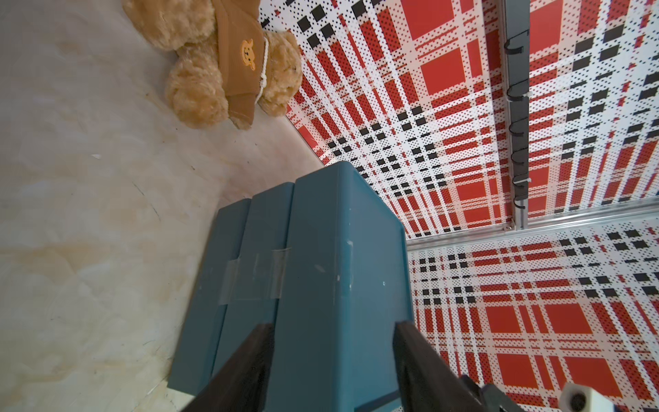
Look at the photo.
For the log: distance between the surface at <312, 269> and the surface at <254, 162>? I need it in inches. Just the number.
11.5
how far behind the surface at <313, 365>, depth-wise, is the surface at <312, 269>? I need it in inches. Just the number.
1.6
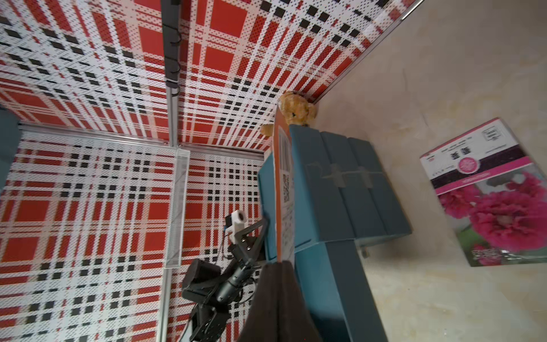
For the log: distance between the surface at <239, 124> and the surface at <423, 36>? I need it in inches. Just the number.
25.1
